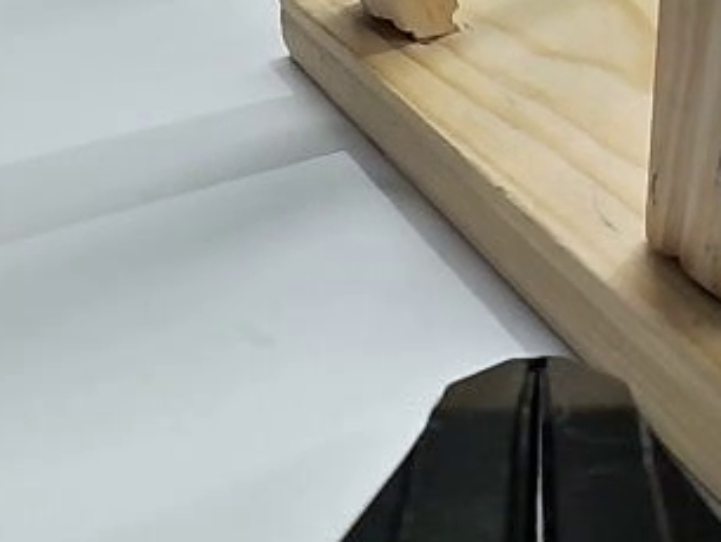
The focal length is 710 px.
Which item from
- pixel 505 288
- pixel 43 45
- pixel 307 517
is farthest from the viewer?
pixel 43 45

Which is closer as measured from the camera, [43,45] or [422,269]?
[422,269]

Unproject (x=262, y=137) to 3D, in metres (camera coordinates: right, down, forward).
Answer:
(-0.028, -0.041, 0.239)

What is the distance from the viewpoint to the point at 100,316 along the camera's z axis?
0.625 feet

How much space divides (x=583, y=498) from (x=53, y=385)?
142mm

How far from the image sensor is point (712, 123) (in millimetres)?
90

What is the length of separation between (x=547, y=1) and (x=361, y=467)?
0.149 meters

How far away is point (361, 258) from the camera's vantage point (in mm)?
186

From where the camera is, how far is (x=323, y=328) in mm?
171

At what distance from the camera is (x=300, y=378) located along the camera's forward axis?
0.528ft

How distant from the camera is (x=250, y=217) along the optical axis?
208 millimetres

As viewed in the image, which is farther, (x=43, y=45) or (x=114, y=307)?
(x=43, y=45)

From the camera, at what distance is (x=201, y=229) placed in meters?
0.209

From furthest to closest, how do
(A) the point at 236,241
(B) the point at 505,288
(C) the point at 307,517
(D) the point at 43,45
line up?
(D) the point at 43,45, (A) the point at 236,241, (B) the point at 505,288, (C) the point at 307,517

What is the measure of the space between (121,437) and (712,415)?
0.389ft

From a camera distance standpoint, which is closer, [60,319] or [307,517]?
[307,517]

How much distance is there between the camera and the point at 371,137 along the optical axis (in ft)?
0.742

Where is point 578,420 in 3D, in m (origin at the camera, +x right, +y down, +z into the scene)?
(0.024, 0.017, 0.076)

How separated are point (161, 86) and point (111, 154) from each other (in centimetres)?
4.0

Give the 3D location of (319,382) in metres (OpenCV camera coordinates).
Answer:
(-0.009, 0.024, 0.159)

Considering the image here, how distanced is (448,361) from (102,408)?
74mm

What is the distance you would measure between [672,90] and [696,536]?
0.063m

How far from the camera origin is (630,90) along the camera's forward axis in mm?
171
